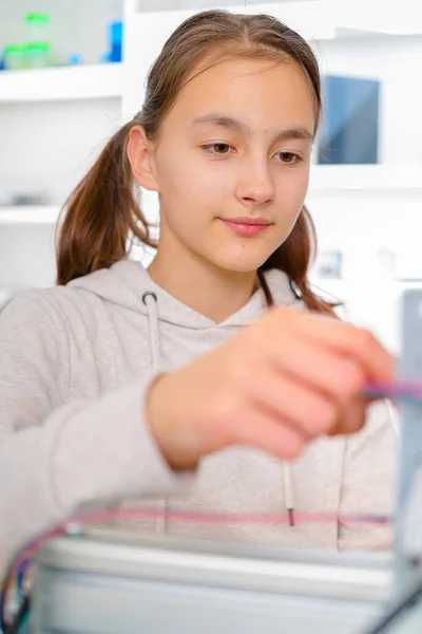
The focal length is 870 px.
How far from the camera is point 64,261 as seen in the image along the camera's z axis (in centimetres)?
118

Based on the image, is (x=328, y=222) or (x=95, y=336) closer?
(x=95, y=336)

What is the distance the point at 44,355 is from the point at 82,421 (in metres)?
0.53

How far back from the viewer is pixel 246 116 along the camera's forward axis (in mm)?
926

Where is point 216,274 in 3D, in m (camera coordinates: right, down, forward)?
(0.01, -0.05, 1.07)

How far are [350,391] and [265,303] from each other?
0.76m

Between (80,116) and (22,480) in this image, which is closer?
(22,480)

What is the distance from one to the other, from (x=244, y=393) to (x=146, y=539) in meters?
0.09

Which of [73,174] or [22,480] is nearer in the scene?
[22,480]

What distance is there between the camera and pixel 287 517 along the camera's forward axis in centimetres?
95

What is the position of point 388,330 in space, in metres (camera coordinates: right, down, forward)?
(0.46, 0.03, 2.26)

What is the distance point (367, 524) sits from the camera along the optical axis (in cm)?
101

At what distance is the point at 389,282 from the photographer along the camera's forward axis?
7.39 ft

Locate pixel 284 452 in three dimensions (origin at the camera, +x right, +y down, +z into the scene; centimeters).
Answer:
(3, 6, 38)

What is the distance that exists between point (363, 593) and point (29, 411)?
533mm

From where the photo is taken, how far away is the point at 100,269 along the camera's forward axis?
1.12 metres

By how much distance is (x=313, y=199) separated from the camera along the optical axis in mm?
2348

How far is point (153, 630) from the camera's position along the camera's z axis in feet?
1.26

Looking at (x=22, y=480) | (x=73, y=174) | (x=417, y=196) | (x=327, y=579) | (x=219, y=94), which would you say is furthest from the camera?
(x=73, y=174)

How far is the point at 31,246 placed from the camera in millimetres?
2771

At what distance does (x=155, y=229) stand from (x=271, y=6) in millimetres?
692

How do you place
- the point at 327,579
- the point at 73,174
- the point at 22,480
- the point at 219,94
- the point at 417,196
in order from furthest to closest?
the point at 73,174 → the point at 417,196 → the point at 219,94 → the point at 22,480 → the point at 327,579

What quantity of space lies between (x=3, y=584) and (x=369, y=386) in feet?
0.63
